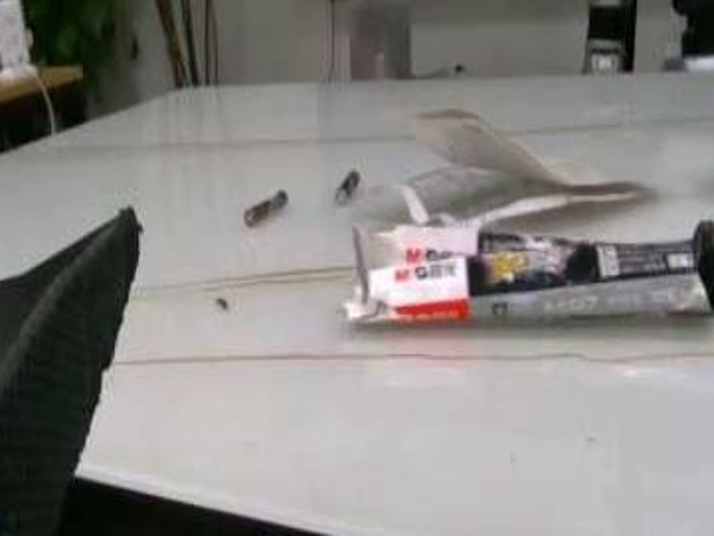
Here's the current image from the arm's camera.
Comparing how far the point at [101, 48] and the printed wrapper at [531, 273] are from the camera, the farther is the point at [101, 48].
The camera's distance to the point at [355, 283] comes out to 33 cm.
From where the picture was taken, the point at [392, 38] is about 198 cm away.
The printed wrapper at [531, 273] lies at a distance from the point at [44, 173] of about 51 cm.
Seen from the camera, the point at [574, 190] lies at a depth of 40 cm.
